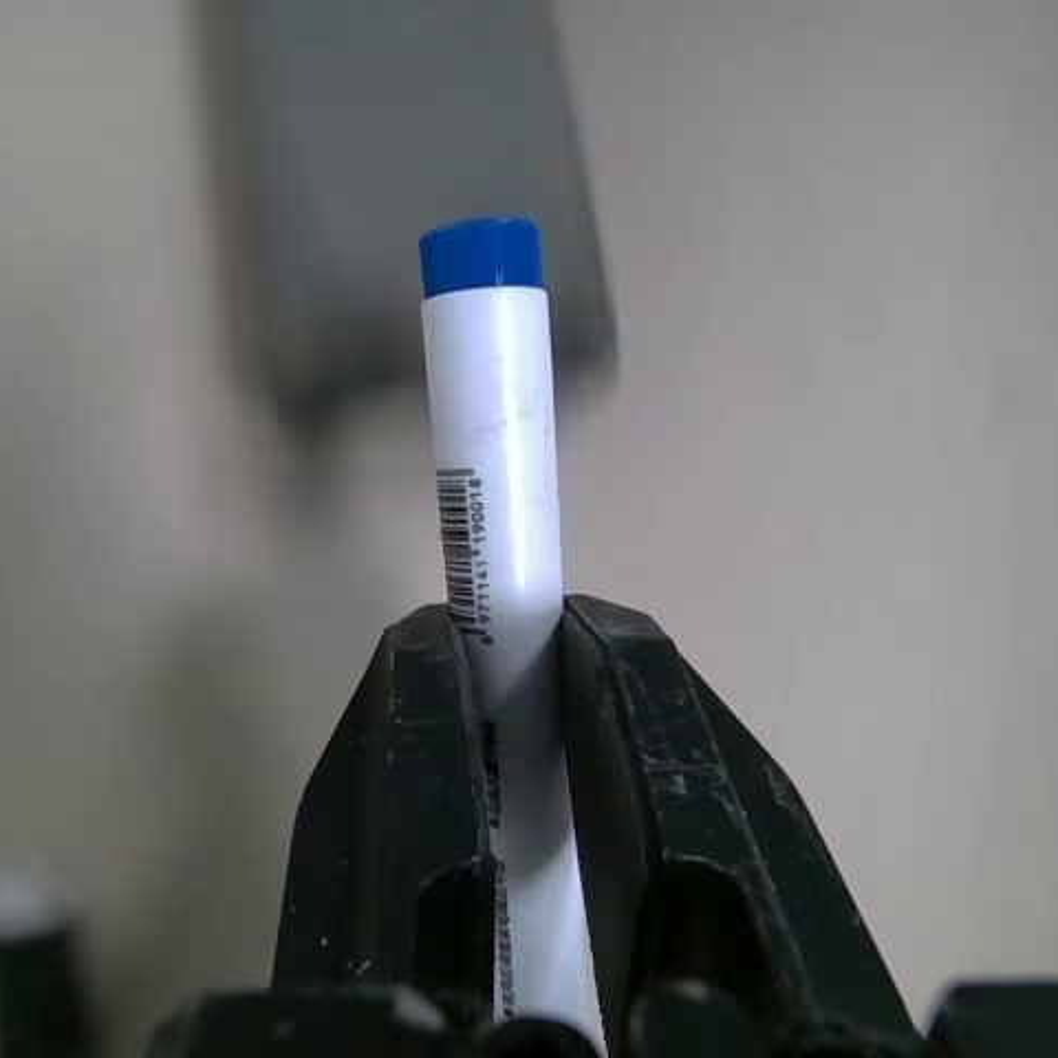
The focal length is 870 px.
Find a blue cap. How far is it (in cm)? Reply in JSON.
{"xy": [486, 252], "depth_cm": 8.9}
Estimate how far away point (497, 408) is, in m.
0.090
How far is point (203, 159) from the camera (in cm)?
17.3
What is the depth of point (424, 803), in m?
0.065
